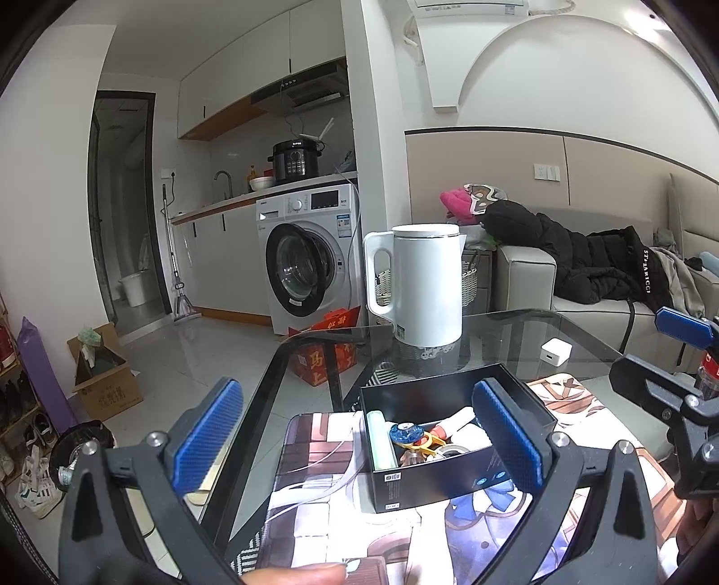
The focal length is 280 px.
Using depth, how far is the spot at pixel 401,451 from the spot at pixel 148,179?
105.2in

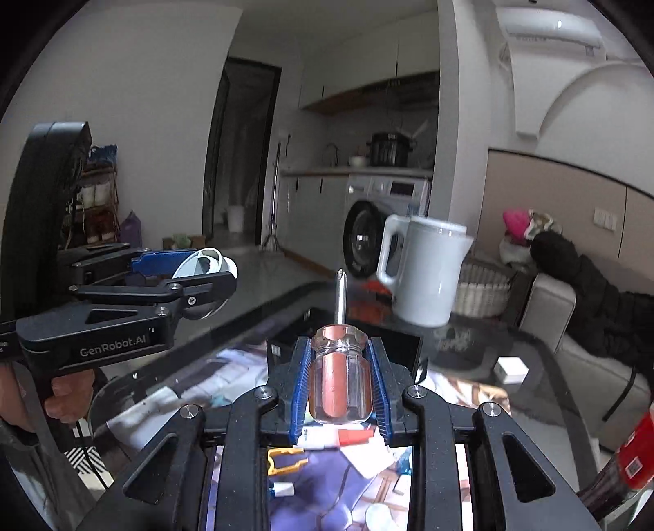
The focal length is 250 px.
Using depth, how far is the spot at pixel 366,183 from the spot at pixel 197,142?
49.3in

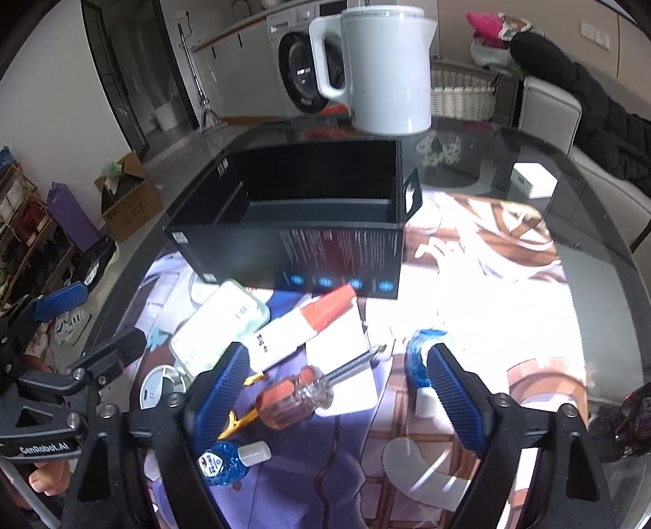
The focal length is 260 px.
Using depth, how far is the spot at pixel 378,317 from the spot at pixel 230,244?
4.6in

